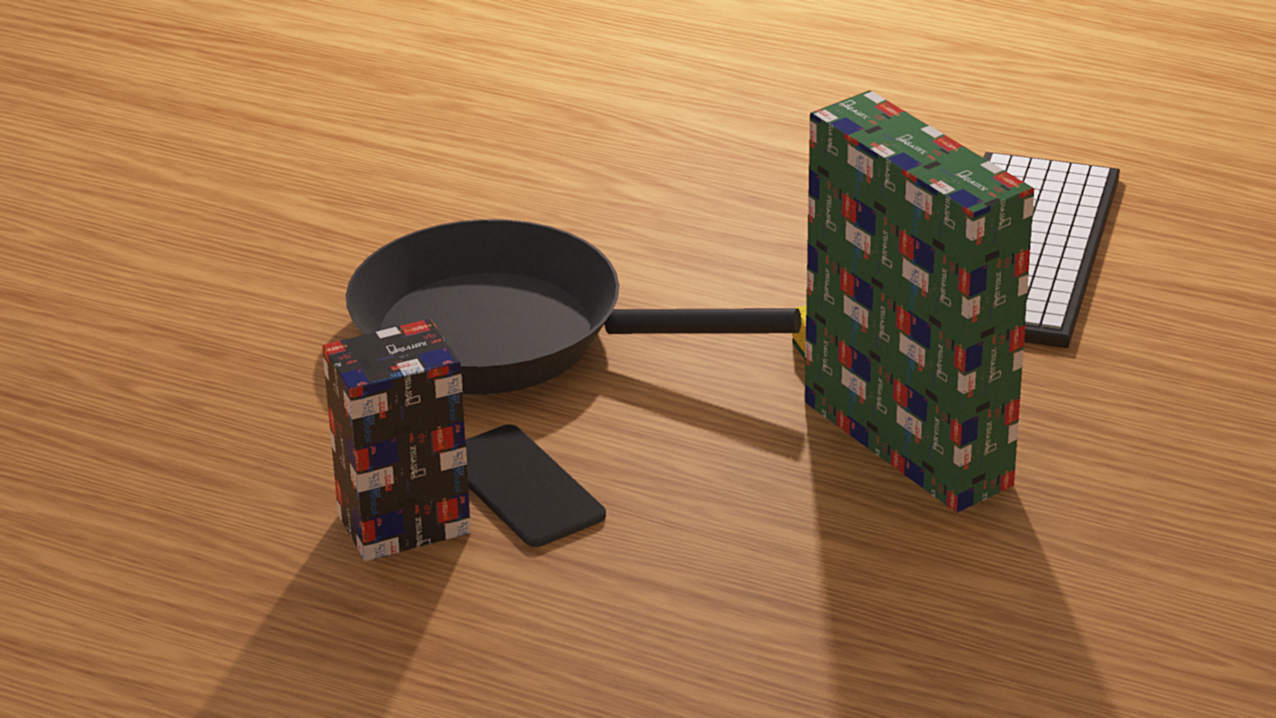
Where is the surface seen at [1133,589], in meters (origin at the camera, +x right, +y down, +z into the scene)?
(0.384, 0.178, 2.233)

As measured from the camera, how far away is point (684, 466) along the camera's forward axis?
2377mm

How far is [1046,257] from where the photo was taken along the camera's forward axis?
8.544 ft

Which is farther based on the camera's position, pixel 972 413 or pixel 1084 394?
pixel 1084 394

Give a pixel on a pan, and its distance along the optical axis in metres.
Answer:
(519, 300), 2.584 metres

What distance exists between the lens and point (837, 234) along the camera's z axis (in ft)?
7.611

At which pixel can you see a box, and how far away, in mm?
(916, 297), 2259 mm

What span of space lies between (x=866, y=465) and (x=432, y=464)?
0.369m

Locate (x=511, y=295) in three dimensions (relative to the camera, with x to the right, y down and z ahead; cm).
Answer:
(-11.3, -5.7, 259.0)

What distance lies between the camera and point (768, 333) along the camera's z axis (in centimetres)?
244.3

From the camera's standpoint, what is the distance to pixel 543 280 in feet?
8.564

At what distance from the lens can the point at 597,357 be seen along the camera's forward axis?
8.243 feet

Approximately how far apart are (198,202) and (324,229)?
13.6cm

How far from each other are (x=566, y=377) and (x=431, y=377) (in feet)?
0.964

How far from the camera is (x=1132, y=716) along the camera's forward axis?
6.921 feet

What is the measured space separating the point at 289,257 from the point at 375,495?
0.472 m

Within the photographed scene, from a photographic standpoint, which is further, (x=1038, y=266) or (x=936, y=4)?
(x=936, y=4)

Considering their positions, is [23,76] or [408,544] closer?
[408,544]

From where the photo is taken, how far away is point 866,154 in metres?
2.248
